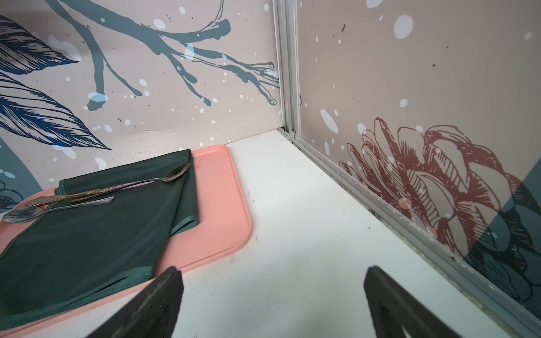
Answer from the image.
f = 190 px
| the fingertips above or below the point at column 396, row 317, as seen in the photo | above |
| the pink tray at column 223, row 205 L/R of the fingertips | left |
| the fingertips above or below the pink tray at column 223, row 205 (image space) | below |
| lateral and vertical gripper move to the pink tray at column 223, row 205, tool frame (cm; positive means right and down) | (-7, 9) |
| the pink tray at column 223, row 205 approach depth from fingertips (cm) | 18 |
